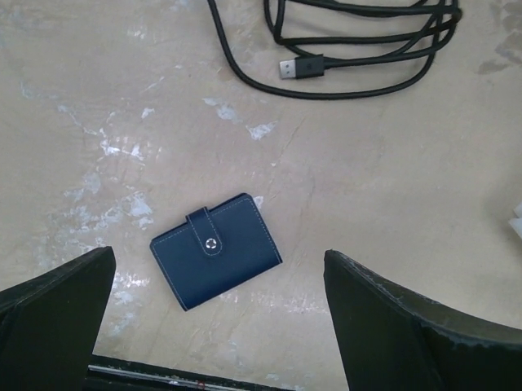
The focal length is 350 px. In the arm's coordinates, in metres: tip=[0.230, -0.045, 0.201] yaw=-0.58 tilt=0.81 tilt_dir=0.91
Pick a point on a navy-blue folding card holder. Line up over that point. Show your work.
Navy-blue folding card holder: pixel (217, 250)
Spot straight below the gripper: (208, 219)
Gap right in the picture ~ 0.008 m
Gap up in the picture ~ -0.028 m
Picture right, in the arm's axes = (cos(yaw), sin(yaw)) = (cos(-0.58), sin(-0.58)) = (0.836, -0.548)
Picture up, in the arm's axes = (-sin(yaw), cos(yaw)) = (0.548, 0.836)
Move = gap right * picture right + gap up * picture up = 0.008 * (0.836, -0.548) + (-0.028) * (0.548, 0.836) = (-0.009, -0.028) m
Target = tip + move = (0.230, -0.045) + (-0.009, -0.028) = (0.221, -0.073) m
Distance to move = sqrt((-0.009)**2 + (-0.028)**2) = 0.029 m
Lined up before moving (within 0.02 m)? 0.029 >= 0.02, so no
